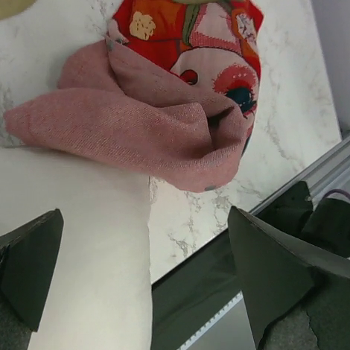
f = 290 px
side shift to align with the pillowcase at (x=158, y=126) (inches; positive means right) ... 0.4
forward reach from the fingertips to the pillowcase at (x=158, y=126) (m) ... 0.109
